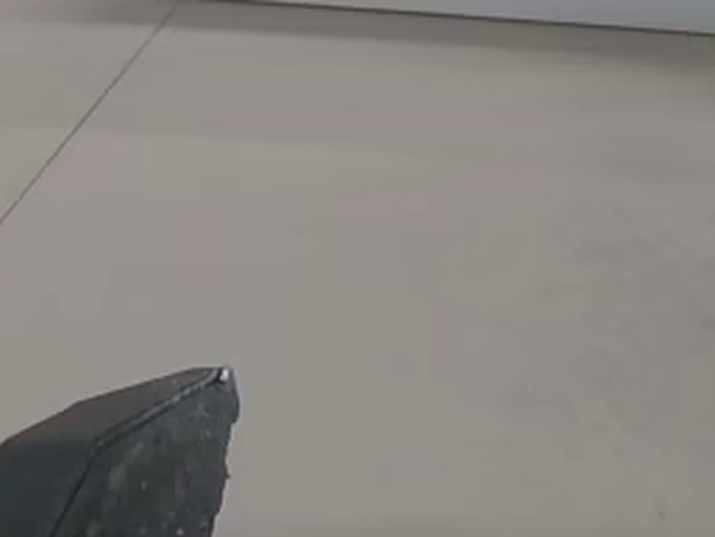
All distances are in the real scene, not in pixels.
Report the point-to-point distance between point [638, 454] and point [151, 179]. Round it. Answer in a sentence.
Taking depth into account, point [638, 454] and point [151, 179] are 20cm apart.
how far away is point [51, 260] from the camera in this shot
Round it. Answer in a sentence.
From the viewpoint of this photo, point [51, 260] is 35cm away.
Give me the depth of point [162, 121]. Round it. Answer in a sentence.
Seen from the camera, point [162, 121] lies at a depth of 41cm.
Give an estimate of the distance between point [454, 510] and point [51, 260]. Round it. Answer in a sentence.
The segment joining point [454, 510] and point [51, 260] has a length of 16cm.
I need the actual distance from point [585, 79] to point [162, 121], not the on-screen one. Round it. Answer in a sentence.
The distance separating point [585, 79] and point [162, 121] is roughly 15cm.
